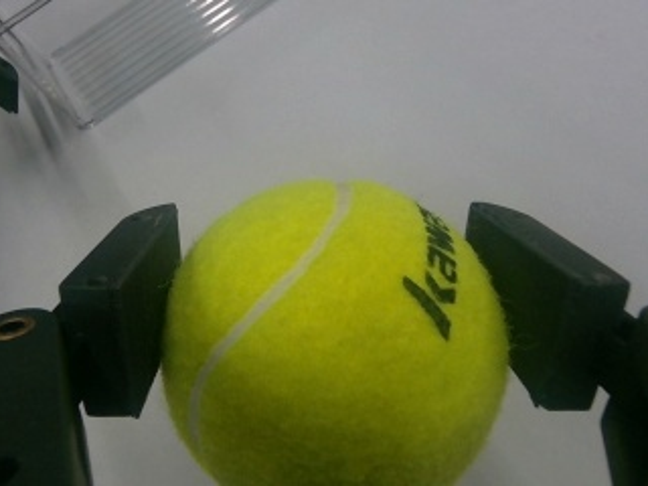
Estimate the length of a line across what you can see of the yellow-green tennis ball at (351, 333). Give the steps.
Real span ≈ 6.2 cm
Edges: (165, 333), (505, 333)
Apparent span = 505 − 165 = 340 px
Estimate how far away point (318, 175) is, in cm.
21.4
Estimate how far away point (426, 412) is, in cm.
6.5
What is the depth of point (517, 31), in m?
0.224
